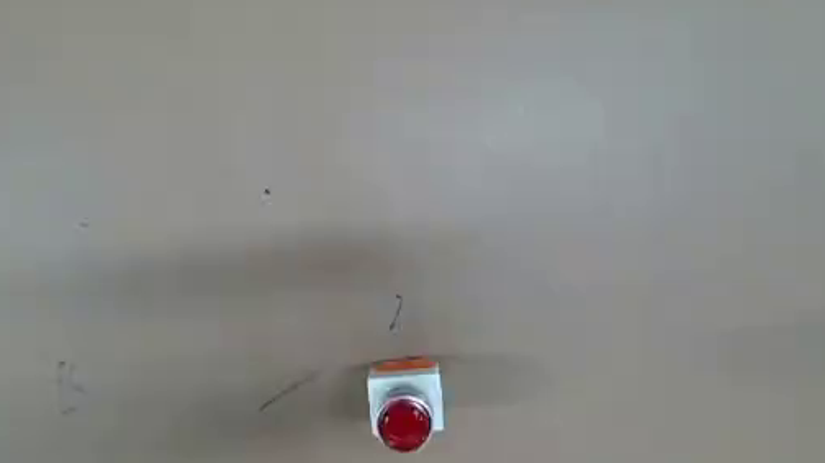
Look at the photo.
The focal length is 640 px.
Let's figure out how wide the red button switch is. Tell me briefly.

Probably around 2.4 cm.

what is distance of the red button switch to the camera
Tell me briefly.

About 29.3 cm.

